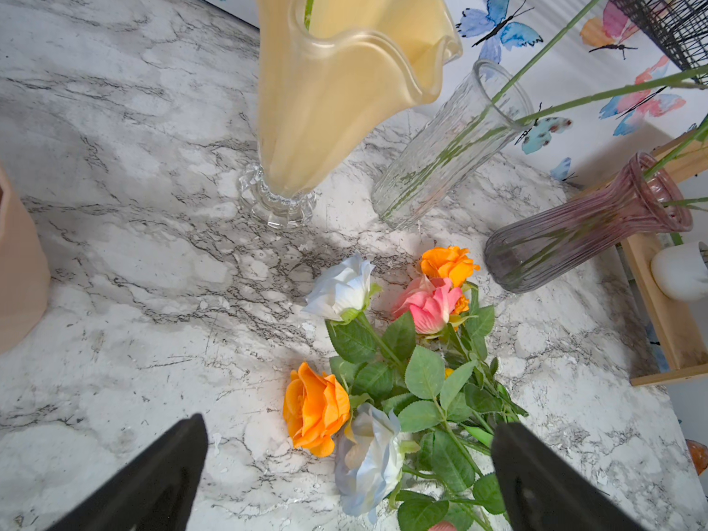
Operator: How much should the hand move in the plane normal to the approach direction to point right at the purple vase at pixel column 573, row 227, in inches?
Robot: Right by 11.0 inches / down by 2.1 inches.
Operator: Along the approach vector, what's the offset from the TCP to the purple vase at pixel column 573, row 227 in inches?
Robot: 11.8 inches.
